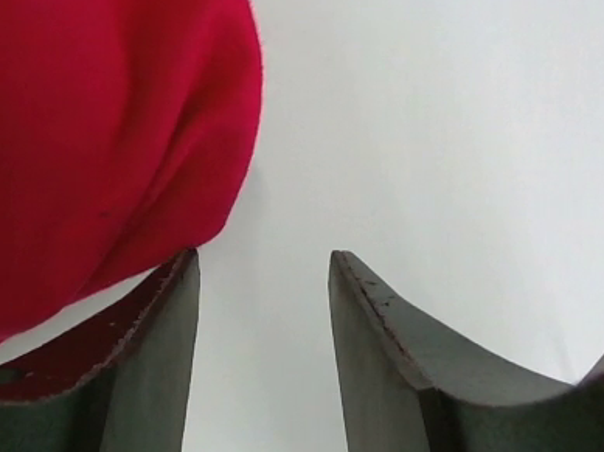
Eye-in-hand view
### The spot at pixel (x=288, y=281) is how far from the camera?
20.3 centimeters

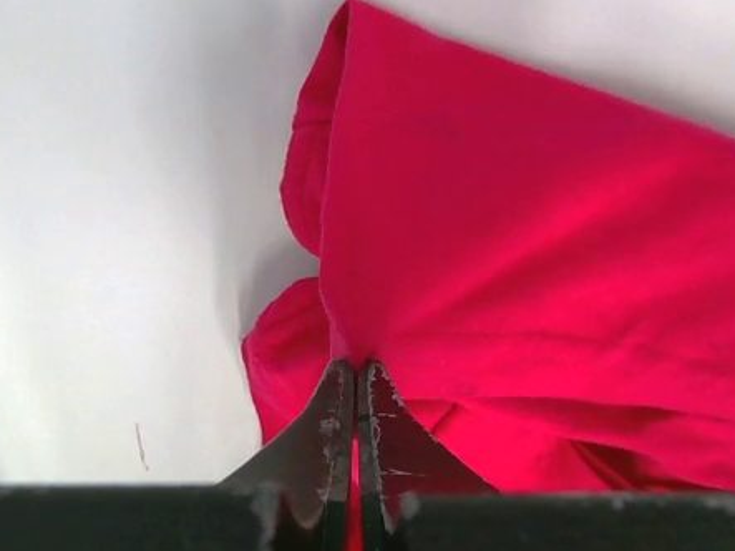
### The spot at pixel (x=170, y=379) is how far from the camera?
25.2 centimeters

